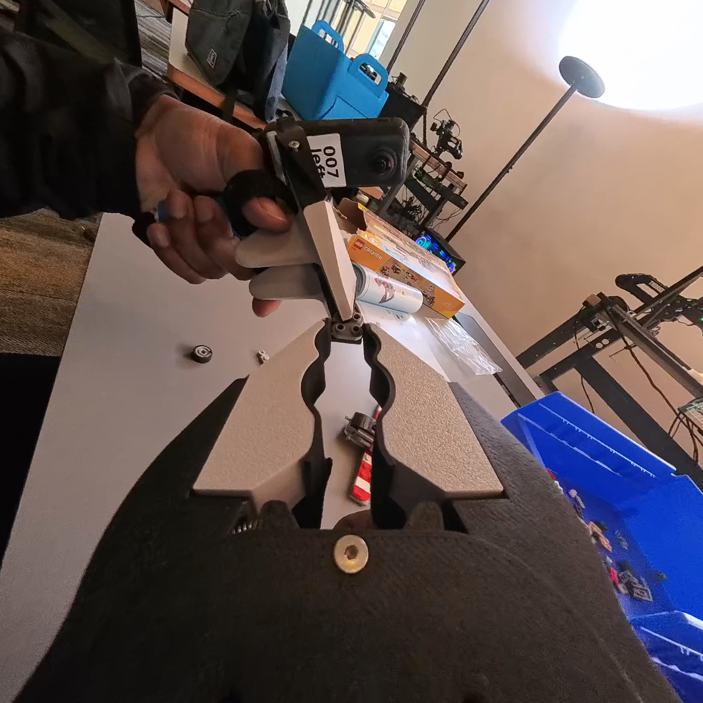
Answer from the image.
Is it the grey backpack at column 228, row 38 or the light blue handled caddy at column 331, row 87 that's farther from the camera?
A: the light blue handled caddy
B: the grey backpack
A
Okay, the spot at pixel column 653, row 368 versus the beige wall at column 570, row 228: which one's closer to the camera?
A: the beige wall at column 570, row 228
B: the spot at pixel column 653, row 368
B
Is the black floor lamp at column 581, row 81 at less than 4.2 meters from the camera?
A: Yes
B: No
A
